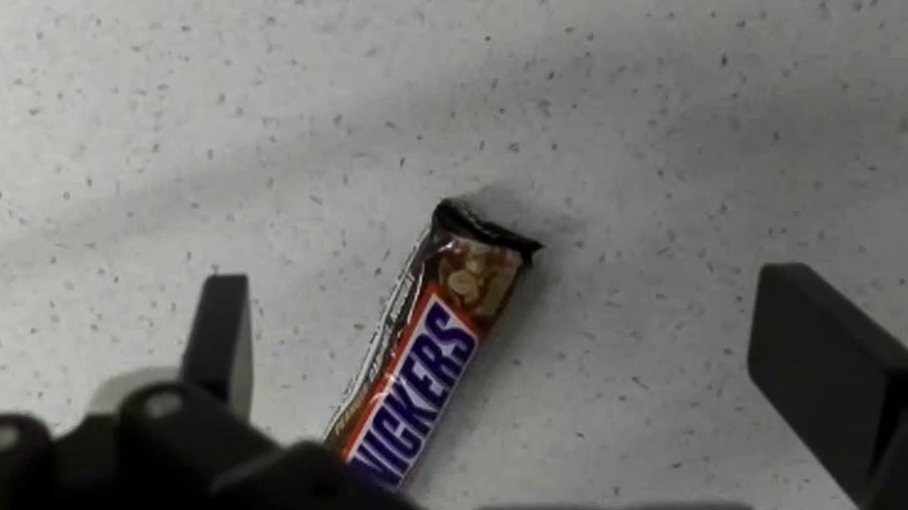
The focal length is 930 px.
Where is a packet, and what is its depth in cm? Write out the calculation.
Pixel: (421, 364)
Opposite edges: (384, 318), (467, 366)
Span in pixels = √((467 - 384)² + (366 - 318)²) = 96 px
Actual span ≈ 2.8 cm
Depth = focal length × actual span / span in pixels = 930 × 2.8 / 96 = 27.1 cm
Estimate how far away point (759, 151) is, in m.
0.280
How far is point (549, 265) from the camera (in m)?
0.293
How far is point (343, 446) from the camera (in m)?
0.291
